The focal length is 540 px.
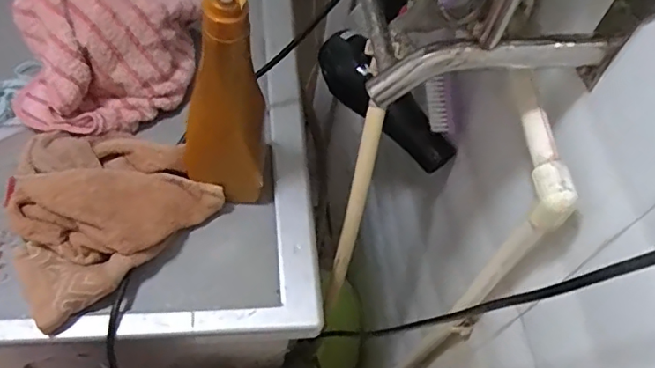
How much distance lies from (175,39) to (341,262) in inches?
13.21

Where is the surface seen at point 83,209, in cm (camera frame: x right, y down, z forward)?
(-24.1, 2.5, 51.4)

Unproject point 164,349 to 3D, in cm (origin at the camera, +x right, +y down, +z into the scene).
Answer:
(-17.3, 17.6, 55.4)

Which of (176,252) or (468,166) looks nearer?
(176,252)

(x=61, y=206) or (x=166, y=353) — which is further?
(x=166, y=353)

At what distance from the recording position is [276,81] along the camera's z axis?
0.682 m

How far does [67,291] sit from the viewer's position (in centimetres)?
48.7

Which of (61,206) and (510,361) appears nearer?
(61,206)

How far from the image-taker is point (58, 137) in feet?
1.899

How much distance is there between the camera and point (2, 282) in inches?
20.70

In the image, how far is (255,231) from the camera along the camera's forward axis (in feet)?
1.962

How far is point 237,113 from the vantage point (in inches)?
20.18

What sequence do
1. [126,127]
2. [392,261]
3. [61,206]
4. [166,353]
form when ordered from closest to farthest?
[61,206], [166,353], [126,127], [392,261]

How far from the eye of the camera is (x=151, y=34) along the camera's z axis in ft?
1.989

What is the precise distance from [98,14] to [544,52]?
0.439 meters

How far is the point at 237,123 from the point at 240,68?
69mm

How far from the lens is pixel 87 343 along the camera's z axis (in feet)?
1.683

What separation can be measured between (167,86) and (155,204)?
0.564ft

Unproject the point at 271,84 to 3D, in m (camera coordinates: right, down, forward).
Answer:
(-0.071, -0.124, 0.678)

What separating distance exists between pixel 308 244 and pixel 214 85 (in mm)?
203

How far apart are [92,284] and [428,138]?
1.427 ft

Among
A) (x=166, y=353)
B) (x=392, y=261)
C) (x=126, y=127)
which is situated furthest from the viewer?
(x=392, y=261)

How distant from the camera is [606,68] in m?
0.430
